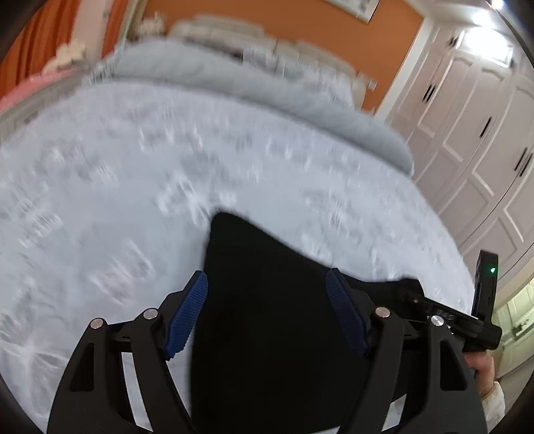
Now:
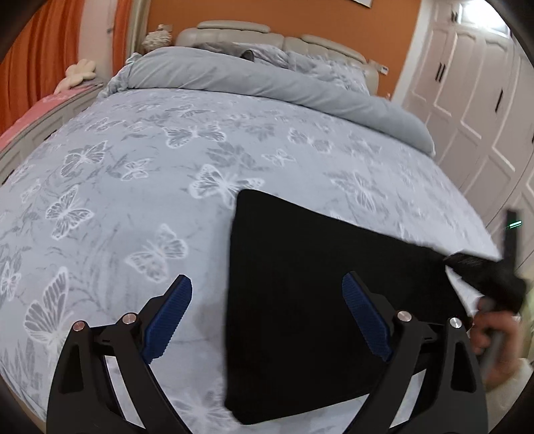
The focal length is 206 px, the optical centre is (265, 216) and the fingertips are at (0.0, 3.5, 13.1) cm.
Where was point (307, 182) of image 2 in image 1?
[280, 201]
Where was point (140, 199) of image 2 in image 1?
[108, 208]
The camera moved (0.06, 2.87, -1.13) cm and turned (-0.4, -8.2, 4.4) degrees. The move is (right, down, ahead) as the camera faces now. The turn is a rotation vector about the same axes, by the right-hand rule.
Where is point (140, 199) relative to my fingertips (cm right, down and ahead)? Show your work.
Same point in image 1: (108, 208)
Lens distortion: too large to triangulate
Depth by eye ≈ 26.3 cm
Right of the camera ≈ -18.5 cm
Down from the camera ≈ -2.6 cm
Offset = (right, down, depth) - fingertips = (-18.5, -2.6, 26.3) - (0.0, 3.5, 13.1) = (-18.5, -6.1, 13.2) cm
Would closing now pinch that exact spot? no
